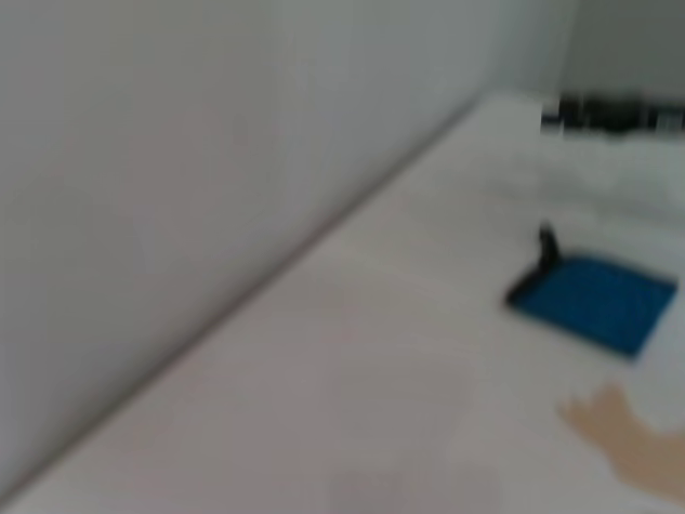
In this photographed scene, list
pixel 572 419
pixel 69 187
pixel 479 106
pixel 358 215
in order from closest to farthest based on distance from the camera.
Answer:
pixel 69 187 < pixel 572 419 < pixel 358 215 < pixel 479 106

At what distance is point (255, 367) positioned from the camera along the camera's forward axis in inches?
20.65

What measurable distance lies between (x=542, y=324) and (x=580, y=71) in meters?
0.82

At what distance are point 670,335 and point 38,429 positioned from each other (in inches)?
19.54

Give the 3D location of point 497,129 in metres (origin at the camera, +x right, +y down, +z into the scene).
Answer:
(0.199, -0.165, 0.856)

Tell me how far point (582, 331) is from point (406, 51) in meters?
0.33

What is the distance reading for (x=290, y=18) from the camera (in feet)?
1.69

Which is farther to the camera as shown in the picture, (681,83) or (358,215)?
(681,83)

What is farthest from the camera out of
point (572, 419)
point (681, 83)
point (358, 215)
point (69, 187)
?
point (681, 83)

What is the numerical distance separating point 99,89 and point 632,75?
1.07 meters

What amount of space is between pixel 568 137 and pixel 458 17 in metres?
0.21

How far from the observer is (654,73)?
3.866ft

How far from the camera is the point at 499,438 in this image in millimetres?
476

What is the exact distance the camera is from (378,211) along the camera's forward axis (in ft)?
2.31

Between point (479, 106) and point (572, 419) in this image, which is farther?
point (479, 106)

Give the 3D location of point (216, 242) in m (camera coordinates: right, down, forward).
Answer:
(-0.102, -0.011, 0.534)

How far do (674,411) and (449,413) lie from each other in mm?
168

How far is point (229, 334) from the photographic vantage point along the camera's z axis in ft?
1.81

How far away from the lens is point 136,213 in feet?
1.44

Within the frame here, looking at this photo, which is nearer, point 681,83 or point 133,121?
point 133,121

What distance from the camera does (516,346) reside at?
55.0 cm

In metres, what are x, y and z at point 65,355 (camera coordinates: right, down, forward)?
(-0.182, 0.065, 0.434)

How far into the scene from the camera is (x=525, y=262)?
0.64 metres
